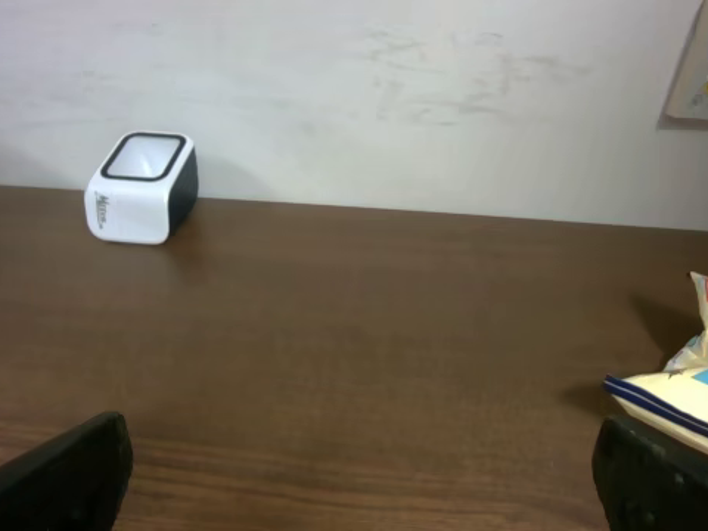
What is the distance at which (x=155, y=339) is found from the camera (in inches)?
15.01

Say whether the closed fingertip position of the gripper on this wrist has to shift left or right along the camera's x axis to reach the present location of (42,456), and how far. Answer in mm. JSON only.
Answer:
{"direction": "left", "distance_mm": 49}

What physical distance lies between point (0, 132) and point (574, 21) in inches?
27.77

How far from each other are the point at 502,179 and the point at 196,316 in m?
0.40

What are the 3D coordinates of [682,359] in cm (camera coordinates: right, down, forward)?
(25.4, 7.3, 36.4)

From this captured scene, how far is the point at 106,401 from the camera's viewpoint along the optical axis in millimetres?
323

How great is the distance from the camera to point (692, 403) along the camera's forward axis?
275 millimetres

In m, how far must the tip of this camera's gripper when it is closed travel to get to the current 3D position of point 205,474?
0.22

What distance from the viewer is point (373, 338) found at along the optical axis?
15.54 inches

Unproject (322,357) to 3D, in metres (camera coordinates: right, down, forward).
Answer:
(-0.024, 0.071, 0.372)

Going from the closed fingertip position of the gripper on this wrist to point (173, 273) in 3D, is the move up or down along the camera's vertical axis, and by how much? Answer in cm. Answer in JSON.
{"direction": "up", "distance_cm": 2.7}

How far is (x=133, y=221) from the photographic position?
50.2 cm

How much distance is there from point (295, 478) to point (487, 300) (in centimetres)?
25.2

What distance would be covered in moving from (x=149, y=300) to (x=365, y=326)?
0.19m

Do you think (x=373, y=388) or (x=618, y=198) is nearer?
(x=373, y=388)

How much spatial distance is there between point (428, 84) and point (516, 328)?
0.993ft

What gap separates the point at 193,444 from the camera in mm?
296

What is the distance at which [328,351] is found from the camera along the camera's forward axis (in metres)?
0.38

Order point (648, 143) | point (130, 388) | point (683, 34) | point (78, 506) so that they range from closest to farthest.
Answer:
1. point (78, 506)
2. point (130, 388)
3. point (683, 34)
4. point (648, 143)

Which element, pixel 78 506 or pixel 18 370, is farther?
pixel 18 370

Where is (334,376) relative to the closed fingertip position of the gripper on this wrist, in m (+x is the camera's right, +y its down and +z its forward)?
(-0.016, 0.048, 0.259)

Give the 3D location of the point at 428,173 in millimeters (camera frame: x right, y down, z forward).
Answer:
(94, -116, 604)

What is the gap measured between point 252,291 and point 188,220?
0.18 metres

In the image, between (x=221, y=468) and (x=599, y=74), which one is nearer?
(x=221, y=468)

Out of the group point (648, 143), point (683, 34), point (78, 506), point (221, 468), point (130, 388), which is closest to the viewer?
point (78, 506)

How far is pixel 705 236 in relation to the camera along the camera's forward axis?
604 mm

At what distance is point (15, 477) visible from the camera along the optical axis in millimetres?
67
